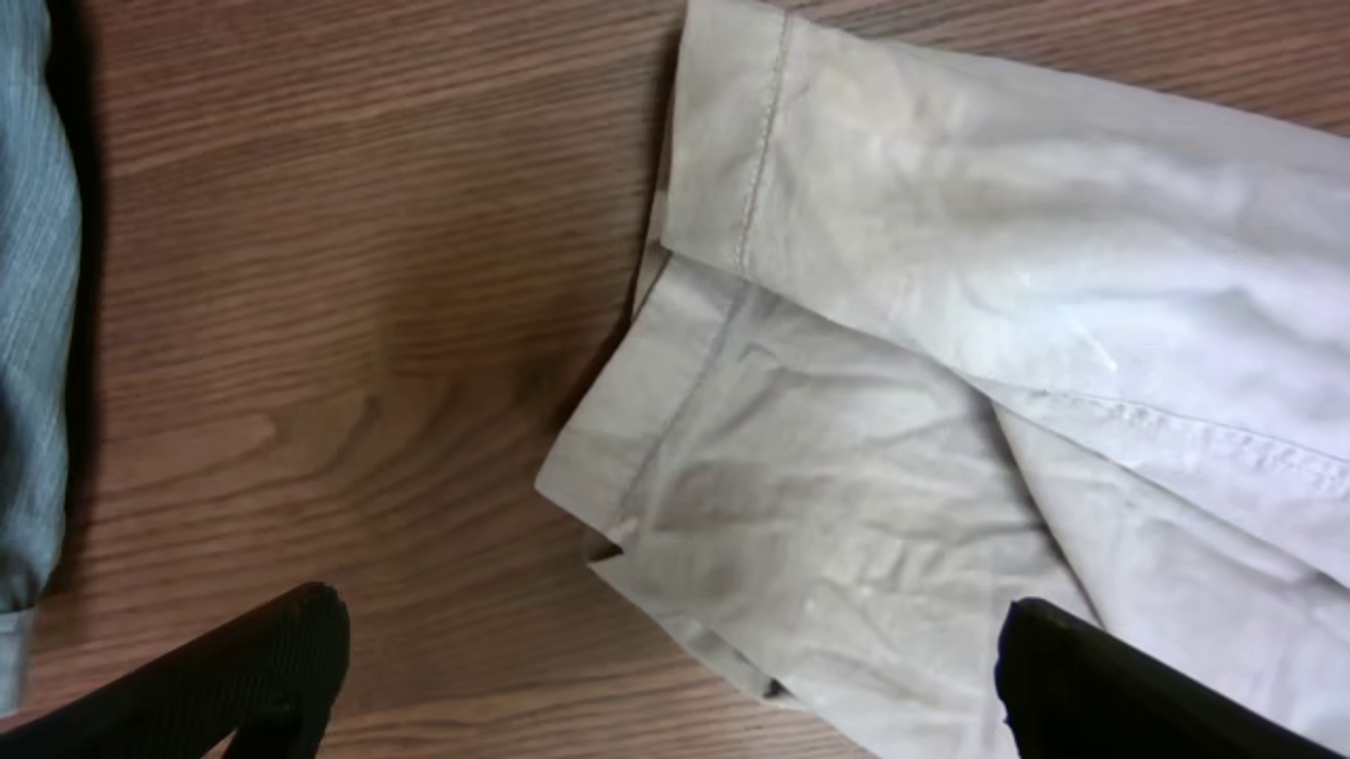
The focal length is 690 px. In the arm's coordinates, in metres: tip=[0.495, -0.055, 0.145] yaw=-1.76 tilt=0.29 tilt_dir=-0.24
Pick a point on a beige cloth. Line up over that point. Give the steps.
Beige cloth: pixel (967, 397)
Going straight down, the gripper lands at: (668, 407)
Offset right in the picture ≈ 0.106 m
Offset up in the picture ≈ 0.006 m
Picture right, in the arm's axes = (cos(yaw), sin(yaw)) = (cos(-1.76), sin(-1.76)) = (-0.188, -0.982)
Picture up, in the arm's axes = (-sin(yaw), cos(yaw)) = (0.982, -0.188)
Move = offset right × picture right + offset up × picture up = 0.106 × (-0.188, -0.982) + 0.006 × (0.982, -0.188) = (-0.014, -0.105) m
Goal = tip + move = (0.495, -0.055) + (-0.014, -0.105) = (0.481, -0.160) m
Distance to move = √((-0.014)² + (-0.105)²) = 0.106 m
Lined up already (within 0.02 m)? 0.106 ≥ 0.02, so no
